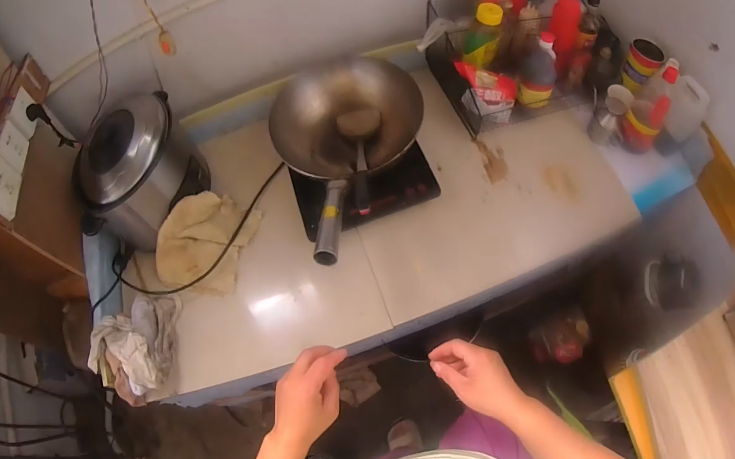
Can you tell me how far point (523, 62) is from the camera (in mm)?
758

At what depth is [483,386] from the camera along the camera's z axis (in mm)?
378

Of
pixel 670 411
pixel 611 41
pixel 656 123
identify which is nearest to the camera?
pixel 670 411

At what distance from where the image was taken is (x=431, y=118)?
2.834ft

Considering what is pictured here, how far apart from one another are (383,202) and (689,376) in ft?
2.21

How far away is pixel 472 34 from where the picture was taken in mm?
722

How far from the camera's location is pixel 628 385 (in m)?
0.51

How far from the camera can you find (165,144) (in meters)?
0.66

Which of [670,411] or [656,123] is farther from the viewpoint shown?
[656,123]

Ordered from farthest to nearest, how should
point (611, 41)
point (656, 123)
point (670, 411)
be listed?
point (611, 41), point (656, 123), point (670, 411)

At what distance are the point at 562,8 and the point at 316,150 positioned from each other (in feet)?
2.15

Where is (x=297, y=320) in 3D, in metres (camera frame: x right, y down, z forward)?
(-0.135, 0.171, 0.716)

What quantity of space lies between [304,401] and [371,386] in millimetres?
932

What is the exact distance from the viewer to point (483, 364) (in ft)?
1.28

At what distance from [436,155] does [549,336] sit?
2.004 ft

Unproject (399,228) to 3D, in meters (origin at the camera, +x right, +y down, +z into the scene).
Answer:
(0.063, -0.001, 0.766)

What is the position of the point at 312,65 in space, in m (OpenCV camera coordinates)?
(-0.126, -0.349, 0.777)

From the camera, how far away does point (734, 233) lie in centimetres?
63.9

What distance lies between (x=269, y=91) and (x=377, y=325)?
57.9cm

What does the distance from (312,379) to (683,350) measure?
63.4 centimetres

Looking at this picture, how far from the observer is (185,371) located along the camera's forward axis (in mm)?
689

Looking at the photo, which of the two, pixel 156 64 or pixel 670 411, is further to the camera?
pixel 156 64
